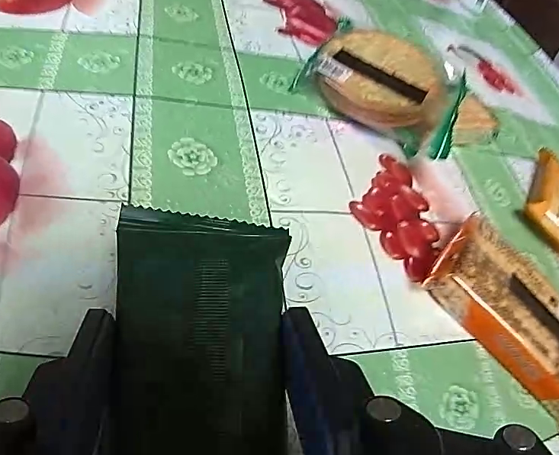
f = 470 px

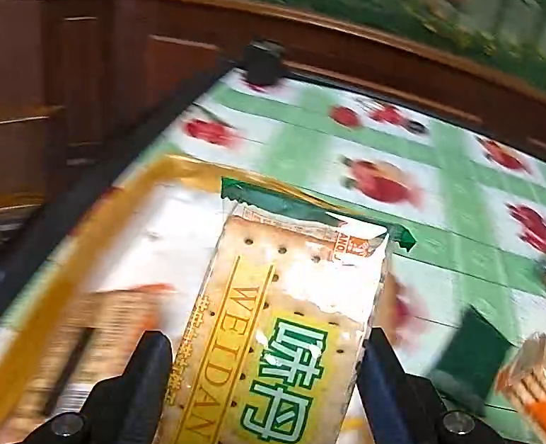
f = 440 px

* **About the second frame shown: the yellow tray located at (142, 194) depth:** 30 cm
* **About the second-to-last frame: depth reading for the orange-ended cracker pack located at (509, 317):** 19 cm
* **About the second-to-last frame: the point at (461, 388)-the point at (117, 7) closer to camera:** the point at (461, 388)
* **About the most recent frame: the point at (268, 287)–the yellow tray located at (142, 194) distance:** 21 cm
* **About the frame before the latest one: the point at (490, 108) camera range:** 36 cm
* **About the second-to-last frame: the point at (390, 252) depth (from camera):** 22 cm
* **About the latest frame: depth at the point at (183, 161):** 33 cm
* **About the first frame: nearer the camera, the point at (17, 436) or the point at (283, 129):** the point at (17, 436)
